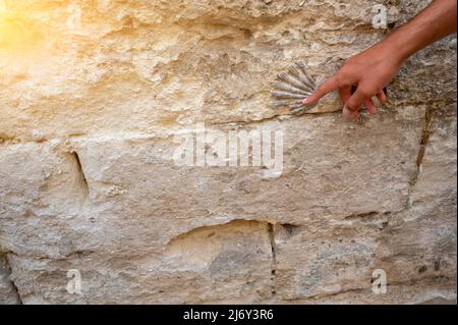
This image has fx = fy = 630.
The fossil shell appears at a camera distance of 103.9 cm.
The real-world distance between the fossil shell at (x=293, y=89) and the surface at (x=380, y=118) is approximately 16.5 cm.
The straight-line distance between the surface at (x=215, y=59) and the surface at (x=287, y=137) is 18.3 cm.
